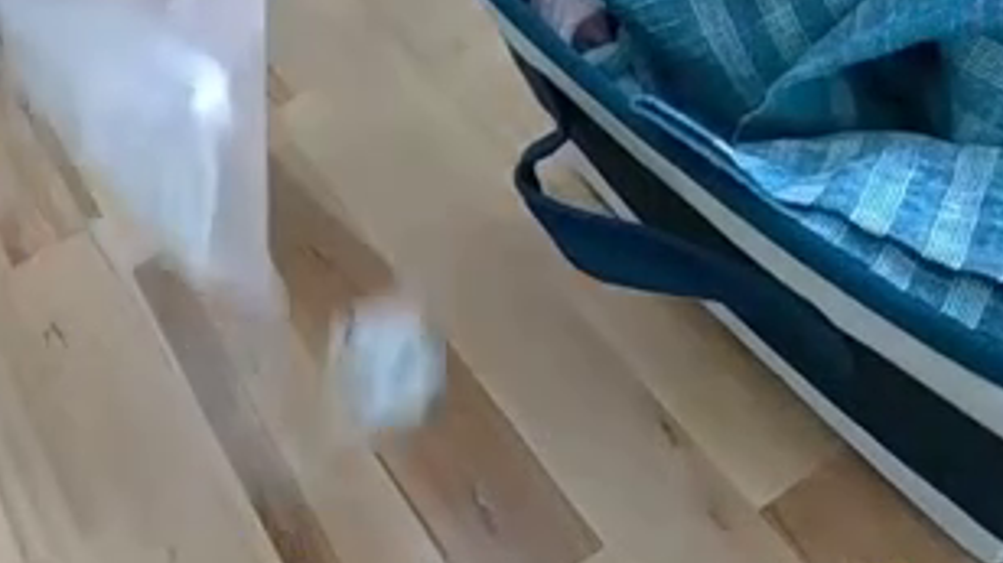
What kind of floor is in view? A light wooden plank floor
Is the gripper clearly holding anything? It's hard to tell, because the pale shapes on the left and near the middle are too blurry to make out.
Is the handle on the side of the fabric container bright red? No, the handle is dark blue.
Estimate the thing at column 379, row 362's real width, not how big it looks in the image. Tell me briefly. About 0.041 m.
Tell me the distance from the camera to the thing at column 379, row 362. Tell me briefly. Roughly 0.388 m from the viewpoint.
